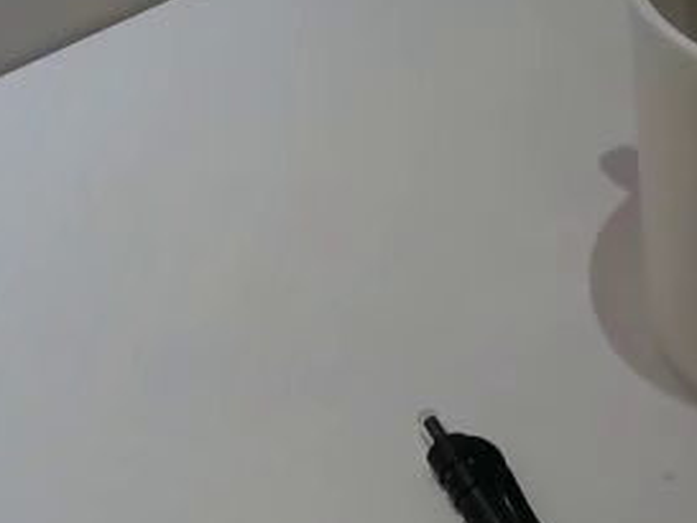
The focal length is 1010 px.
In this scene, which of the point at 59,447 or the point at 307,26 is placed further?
the point at 307,26

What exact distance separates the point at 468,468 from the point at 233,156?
13.8cm

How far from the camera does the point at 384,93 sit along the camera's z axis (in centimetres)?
33.8

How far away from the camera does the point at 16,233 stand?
0.31 m

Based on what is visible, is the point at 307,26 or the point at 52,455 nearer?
the point at 52,455

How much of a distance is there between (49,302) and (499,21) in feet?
0.57

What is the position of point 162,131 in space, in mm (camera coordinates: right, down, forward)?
(-57, -41, 337)

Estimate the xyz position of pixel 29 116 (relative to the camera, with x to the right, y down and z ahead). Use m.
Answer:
(-0.100, -0.046, 0.348)

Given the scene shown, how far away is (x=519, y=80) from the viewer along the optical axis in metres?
0.33

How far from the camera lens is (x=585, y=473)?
0.776 feet

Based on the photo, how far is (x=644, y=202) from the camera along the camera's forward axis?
22.4cm

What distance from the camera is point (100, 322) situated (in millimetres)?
286

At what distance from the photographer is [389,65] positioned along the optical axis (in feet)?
1.14

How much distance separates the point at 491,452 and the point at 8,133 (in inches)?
7.72

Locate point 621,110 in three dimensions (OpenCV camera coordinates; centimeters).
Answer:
(8.7, -4.8, 31.8)

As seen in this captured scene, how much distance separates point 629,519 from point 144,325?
139mm

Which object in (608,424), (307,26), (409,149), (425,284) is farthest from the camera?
(307,26)

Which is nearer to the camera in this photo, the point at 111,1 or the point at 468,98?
the point at 468,98

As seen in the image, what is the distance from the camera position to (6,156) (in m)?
0.34

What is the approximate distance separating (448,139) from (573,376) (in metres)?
0.10

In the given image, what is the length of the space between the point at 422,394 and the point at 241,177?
9.9cm

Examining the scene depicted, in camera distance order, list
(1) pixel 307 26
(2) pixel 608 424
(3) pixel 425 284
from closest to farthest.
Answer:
(2) pixel 608 424, (3) pixel 425 284, (1) pixel 307 26

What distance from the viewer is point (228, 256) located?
297mm
